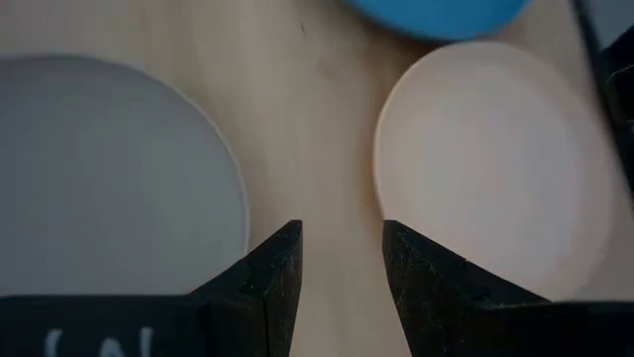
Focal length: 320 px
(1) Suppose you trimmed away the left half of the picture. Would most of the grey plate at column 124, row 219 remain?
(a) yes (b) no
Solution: (b)
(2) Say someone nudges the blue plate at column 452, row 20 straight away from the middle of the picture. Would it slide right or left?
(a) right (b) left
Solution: (a)
